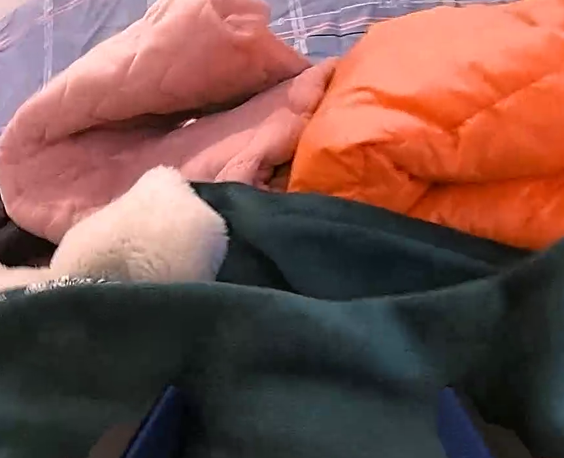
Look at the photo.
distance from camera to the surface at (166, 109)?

249 millimeters from the camera.

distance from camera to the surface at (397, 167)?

141 millimeters from the camera.

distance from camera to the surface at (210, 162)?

207 millimeters from the camera.

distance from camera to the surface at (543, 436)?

80 millimeters from the camera.

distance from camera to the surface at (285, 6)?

733 millimeters from the camera.

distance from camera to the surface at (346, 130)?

149 millimeters from the camera.

